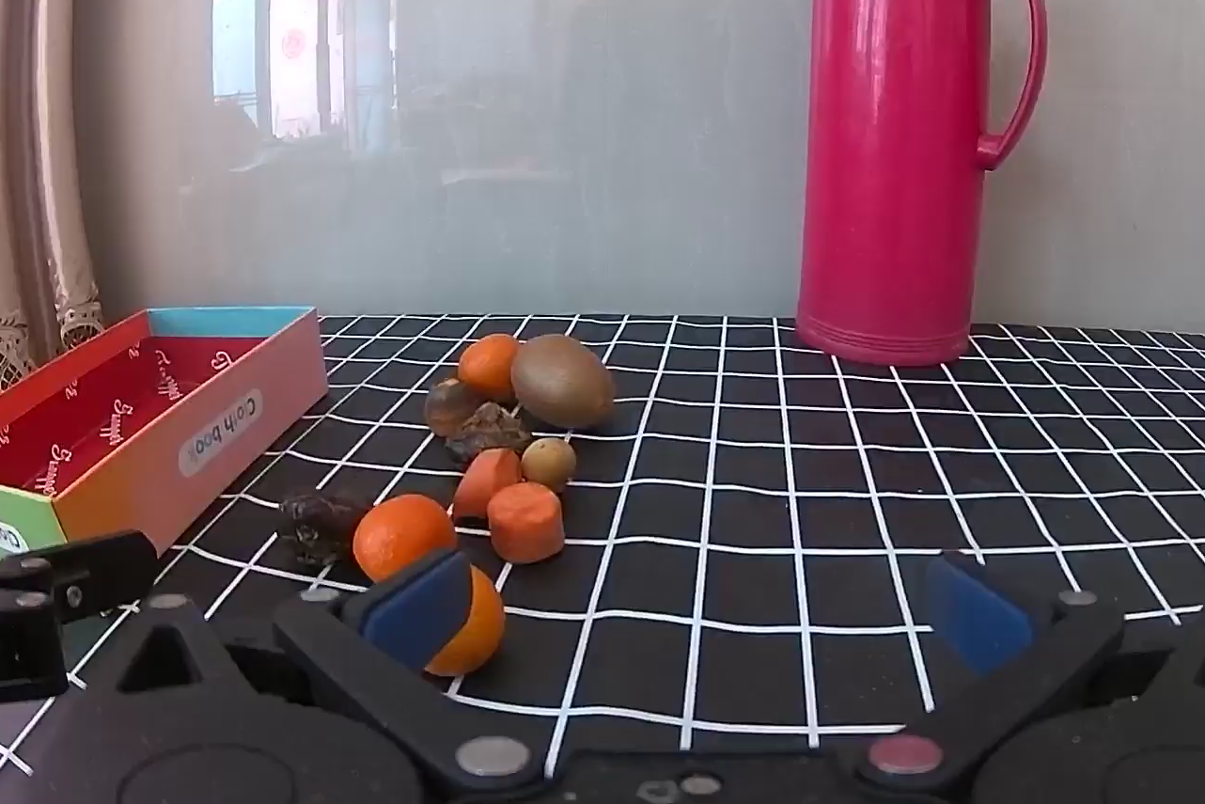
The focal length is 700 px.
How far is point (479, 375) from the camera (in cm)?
38.6
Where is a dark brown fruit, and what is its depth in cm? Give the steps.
Position in the image: (558, 375)
Opposite edges: (512, 382), (613, 382)
Size in pixels = 613 - 512 = 101 px
True size ≈ 5.5 cm
Distance = focal length × true size / size in pixels = 700 × 5.5 / 101 = 38.1 cm
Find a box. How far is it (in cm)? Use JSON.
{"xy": [166, 431], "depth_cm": 25.1}
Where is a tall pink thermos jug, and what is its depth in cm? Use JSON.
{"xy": [903, 147], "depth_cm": 42.7}
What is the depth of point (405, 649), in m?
0.096
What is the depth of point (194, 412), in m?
0.272
